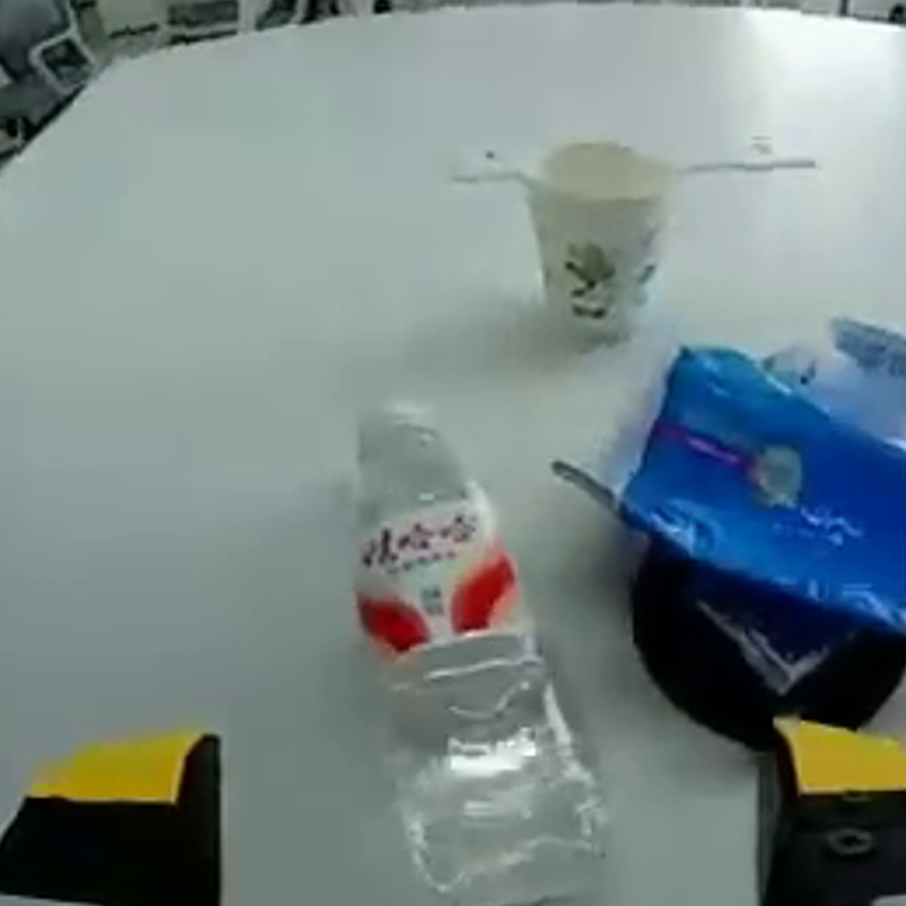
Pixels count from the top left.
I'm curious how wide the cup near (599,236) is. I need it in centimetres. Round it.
6 cm.
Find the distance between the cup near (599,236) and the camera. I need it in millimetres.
323 mm.
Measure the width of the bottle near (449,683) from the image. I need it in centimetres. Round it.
4 cm.
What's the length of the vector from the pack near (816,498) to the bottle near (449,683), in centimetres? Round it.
13 cm.
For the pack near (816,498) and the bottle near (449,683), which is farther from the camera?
The pack.
